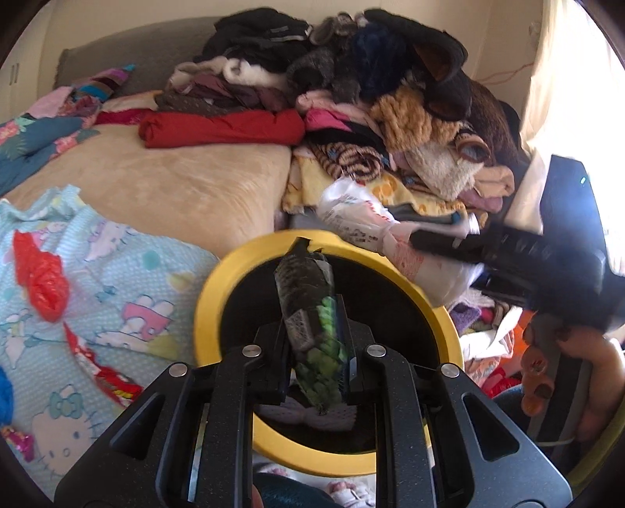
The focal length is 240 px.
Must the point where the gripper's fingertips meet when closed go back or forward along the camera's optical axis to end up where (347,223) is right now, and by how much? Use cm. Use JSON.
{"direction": "forward", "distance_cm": 8.1}

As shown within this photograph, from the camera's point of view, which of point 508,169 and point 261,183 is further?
point 508,169

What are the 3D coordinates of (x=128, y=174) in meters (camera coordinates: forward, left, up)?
(0.401, 0.408, 0.165)

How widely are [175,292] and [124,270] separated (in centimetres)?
6.8

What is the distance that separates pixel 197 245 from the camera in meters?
0.295

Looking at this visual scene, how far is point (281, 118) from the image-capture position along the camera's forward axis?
674mm

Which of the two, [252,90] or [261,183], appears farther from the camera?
[252,90]

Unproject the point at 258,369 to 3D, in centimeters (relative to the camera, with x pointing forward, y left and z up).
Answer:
(7.1, 1.8, -4.0)

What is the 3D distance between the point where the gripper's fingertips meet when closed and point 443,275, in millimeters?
97

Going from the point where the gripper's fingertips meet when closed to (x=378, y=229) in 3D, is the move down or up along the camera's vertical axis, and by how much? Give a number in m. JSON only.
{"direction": "up", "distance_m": 0.051}

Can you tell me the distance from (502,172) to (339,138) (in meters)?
0.615

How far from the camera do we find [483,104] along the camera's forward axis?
603 millimetres

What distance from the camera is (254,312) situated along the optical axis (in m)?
0.221

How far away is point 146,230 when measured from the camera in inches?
11.20

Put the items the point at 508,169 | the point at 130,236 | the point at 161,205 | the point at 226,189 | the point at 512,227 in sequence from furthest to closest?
1. the point at 508,169
2. the point at 226,189
3. the point at 161,205
4. the point at 130,236
5. the point at 512,227

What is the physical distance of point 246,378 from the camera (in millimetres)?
62

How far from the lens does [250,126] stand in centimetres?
63.3

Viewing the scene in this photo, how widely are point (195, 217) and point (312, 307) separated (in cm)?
31.5

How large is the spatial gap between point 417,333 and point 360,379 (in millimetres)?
237

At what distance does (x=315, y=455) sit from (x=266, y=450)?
0.107 feet

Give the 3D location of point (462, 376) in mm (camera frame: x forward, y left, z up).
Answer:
(58, -48, -41)

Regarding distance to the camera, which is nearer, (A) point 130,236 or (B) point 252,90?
(A) point 130,236

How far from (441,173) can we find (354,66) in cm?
43.6

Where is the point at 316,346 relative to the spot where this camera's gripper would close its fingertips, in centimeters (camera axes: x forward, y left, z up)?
(-5.9, -0.2, 0.4)

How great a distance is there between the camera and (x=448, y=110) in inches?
21.11

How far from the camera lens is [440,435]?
4.7 centimetres

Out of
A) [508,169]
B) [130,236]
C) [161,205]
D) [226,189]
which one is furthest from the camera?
[508,169]
